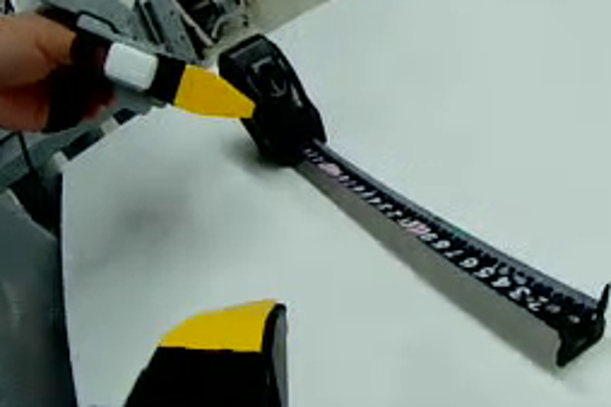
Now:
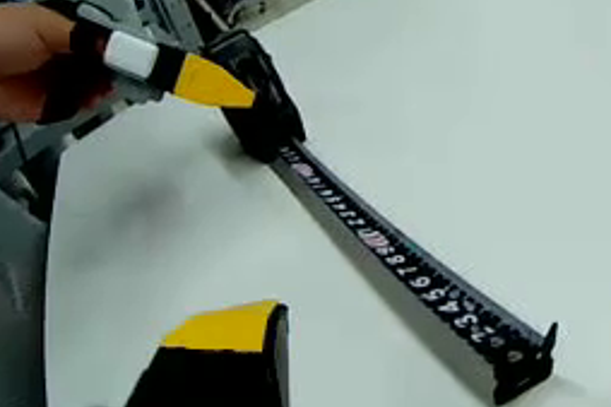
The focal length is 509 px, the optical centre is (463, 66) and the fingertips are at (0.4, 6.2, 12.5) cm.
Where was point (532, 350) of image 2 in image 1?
[587, 313]
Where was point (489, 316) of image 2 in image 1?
[542, 287]
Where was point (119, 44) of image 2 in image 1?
[118, 55]
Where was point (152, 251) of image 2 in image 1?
[171, 256]
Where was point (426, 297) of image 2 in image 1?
[478, 275]
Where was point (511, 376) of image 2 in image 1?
[572, 336]
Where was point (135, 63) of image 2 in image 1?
[135, 75]
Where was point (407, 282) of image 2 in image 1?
[457, 263]
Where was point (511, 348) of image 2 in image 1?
[567, 313]
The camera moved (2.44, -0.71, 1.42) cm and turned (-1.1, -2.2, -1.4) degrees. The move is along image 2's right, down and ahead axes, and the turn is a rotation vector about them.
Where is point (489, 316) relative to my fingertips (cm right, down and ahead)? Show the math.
In image 1: (542, 287)
Lens distortion: large, but it mostly cancels out here
Corrected for the turn = (542, 287) rotated by (1.1, 2.2, 1.4) degrees = (556, 279)
Parallax in x = 556 - 489 = 67 px
Pixels from centre = 556 - 463 = 93 px
Depth = (focal length * move right - pixels from centre * move ahead) / parallax = (509 * 2.44 - 93 * 1.42) / 67 = (1241.96 - 132.06) / 67 = 1109.9 / 67 = 16.6 cm
Right of the camera ~ 0.9 cm
Down from the camera ~ 8.9 cm
From the fingertips = (right, down, depth) - fingertips = (0.9, 8.9, 16.6) - (0.4, 6.2, 12.5) = (0.5, 2.7, 4.1) cm
Would closing now pinch that exact spot? no
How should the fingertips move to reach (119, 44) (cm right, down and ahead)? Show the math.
In image 1: (118, 55)
Lens distortion: too large to triangulate
Estimated depth ~ 25.5 cm
Right of the camera ~ -20.6 cm
Down from the camera ~ -1.3 cm
From the fingertips = (right, down, depth) - fingertips = (-20.6, -1.3, 25.5) - (0.4, 6.2, 12.5) = (-21.0, -7.5, 13.0) cm
Would closing now pinch that exact spot? no
